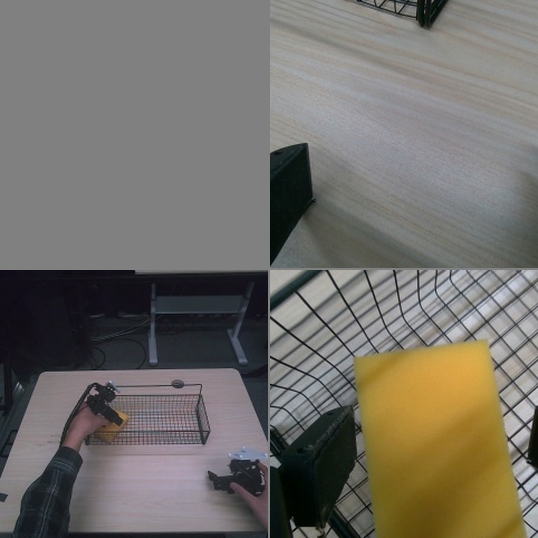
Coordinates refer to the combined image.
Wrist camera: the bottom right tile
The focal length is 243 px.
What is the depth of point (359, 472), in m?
0.147
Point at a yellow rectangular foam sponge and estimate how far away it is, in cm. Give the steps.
Location: (439, 442)
Opposite edges: (366, 456), (506, 438)
Size in pixels = √((506 - 366)² + (456 - 438)²) = 141 px
Real size ≈ 6.5 cm
Distance from the camera = focal length × real size / size in pixels = 243 × 6.5 / 141 = 11.2 cm
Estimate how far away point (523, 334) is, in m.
0.155
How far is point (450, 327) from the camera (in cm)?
15.5
